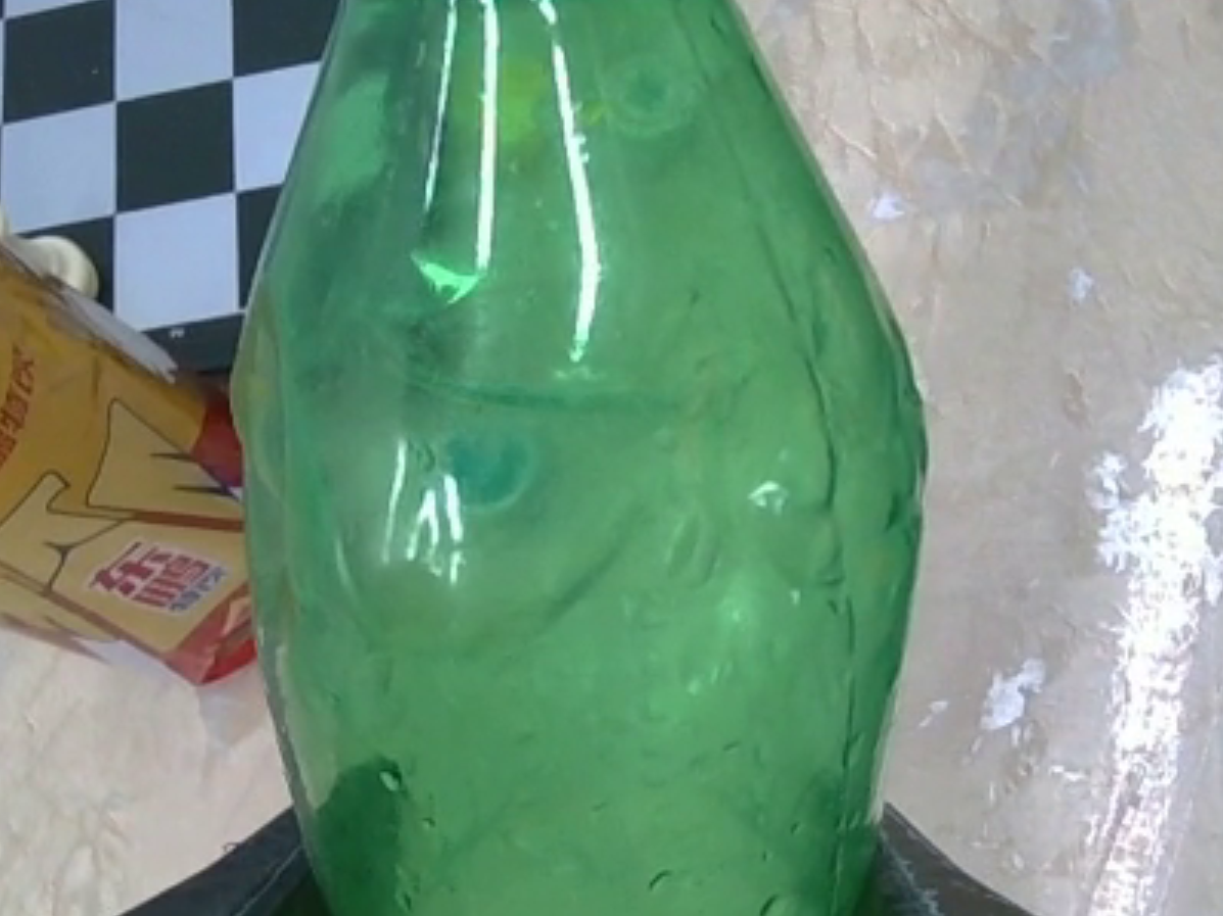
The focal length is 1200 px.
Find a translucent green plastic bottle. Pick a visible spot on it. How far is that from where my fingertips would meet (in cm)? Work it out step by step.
Where the fingertips would meet: at (603, 798), depth ~ 14.8 cm
Translucent green plastic bottle: at (577, 393), depth ~ 7.7 cm
Forward = object depth - fingertip depth = 7.7 - 14.8 = -7.1 cm
Right of the fingertips ~ 0.2 cm
Down from the fingertips ~ -3.8 cm
Straight-line distance = sqrt(forward**2 + right**2 + down**2) = sqrt((-7.1)**2 + 0.2**2 + (-3.8)**2) = 8.1 cm
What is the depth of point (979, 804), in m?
0.279
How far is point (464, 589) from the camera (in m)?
0.078
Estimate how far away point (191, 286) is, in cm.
31.7
